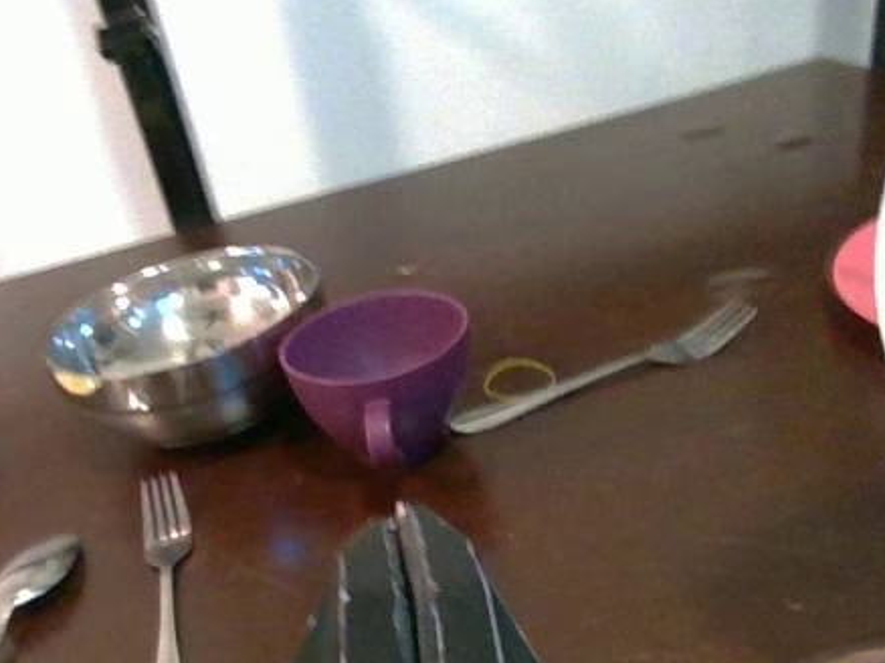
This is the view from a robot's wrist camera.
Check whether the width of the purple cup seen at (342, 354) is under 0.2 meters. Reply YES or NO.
YES.
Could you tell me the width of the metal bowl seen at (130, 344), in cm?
13.3 centimeters.
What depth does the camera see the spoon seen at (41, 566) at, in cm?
39.4 centimeters.
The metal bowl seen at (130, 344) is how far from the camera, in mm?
476 millimeters.
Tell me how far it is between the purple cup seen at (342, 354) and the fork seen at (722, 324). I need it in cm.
21.2 centimeters.
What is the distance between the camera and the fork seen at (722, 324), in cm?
44.7 centimeters.
